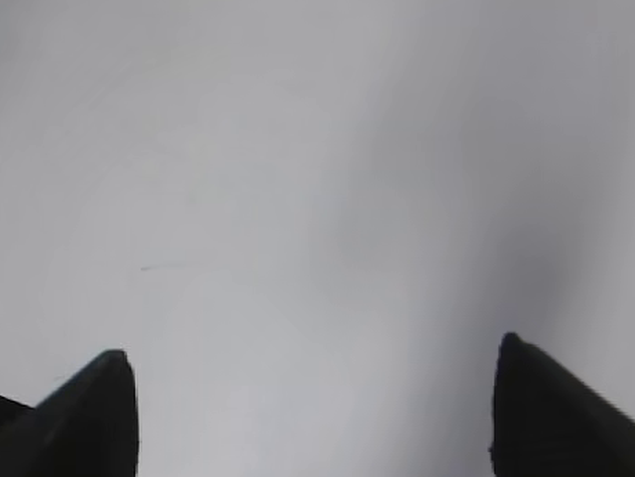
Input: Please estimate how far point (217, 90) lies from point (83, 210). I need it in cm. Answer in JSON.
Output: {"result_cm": 10.7}
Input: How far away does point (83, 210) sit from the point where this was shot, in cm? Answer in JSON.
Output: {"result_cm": 40.6}
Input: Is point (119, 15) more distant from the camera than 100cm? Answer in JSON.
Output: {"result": false}
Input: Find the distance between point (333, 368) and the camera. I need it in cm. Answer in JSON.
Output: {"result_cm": 39.4}
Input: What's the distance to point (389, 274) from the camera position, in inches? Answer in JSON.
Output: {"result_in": 15.7}
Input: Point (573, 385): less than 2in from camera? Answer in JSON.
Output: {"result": false}
